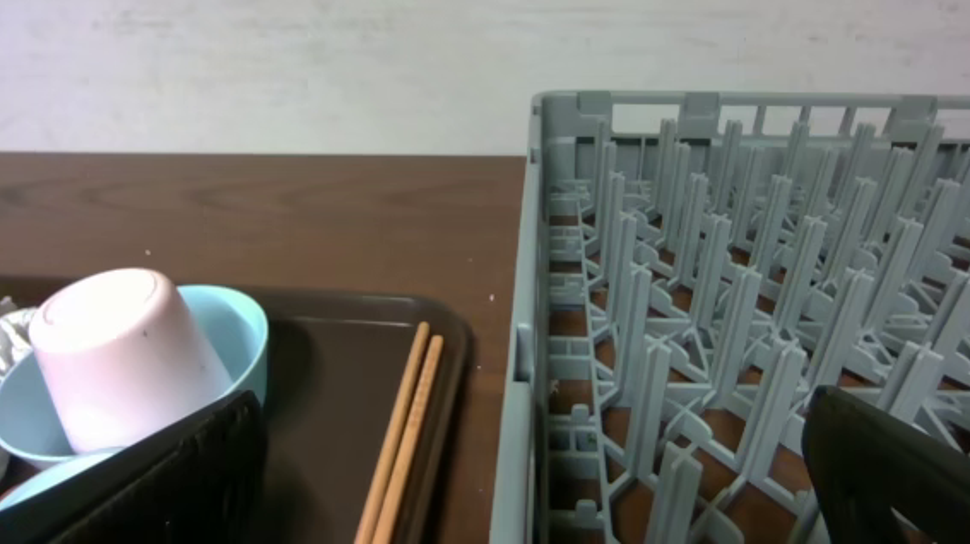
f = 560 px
[request] Determine if the end effector, advanced 7 centimetres along its pointing direction, would still be short of the bowl at (23, 421).
[reply] Yes
[request] For alignment with the bowl at (23, 421), what lateral step should the arm take? Round it. Say it as you would aloud.
[reply] Twenty-four centimetres to the left
